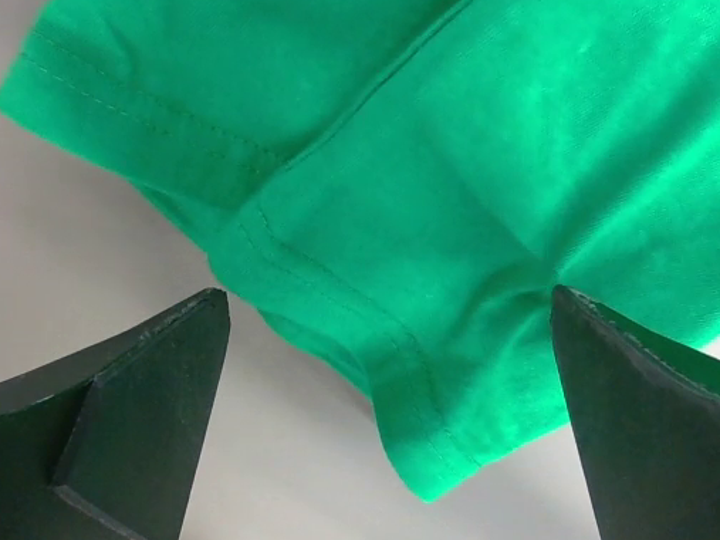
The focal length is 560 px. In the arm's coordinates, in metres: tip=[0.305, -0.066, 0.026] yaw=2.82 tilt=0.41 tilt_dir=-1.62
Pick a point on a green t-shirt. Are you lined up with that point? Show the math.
Green t-shirt: at (422, 107)
Spot straight below the gripper: (387, 297)
Offset right in the image ≈ 0.009 m
Offset up in the image ≈ 0.053 m
Image right, in the arm's axes = (cos(yaw), sin(yaw)) = (cos(2.82), sin(2.82)) = (-0.949, 0.316)
Image up, in the arm's axes = (-sin(yaw), cos(yaw)) = (-0.316, -0.949)
Move = offset right × image right + offset up × image up = 0.009 × (-0.949, 0.316) + 0.053 × (-0.316, -0.949) = (-0.025, -0.047) m
New position = tip + move = (0.305, -0.066) + (-0.025, -0.047) = (0.280, -0.113) m
Distance to move = √((-0.025)² + (-0.047)²) = 0.053 m
Lined up (within 0.02 m)? 0.053 ≥ 0.02, so no
